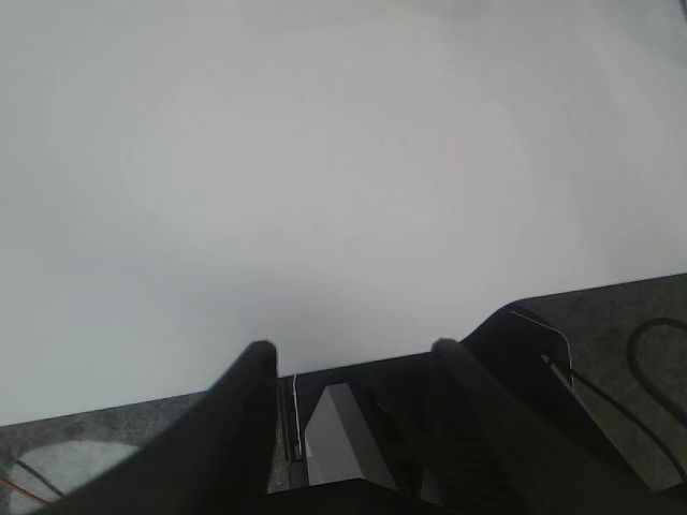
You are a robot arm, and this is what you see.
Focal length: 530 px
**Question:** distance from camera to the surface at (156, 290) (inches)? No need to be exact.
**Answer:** About 13 inches.

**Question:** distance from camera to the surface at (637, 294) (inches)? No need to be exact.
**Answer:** About 59 inches.

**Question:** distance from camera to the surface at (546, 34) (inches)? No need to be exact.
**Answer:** About 14 inches.

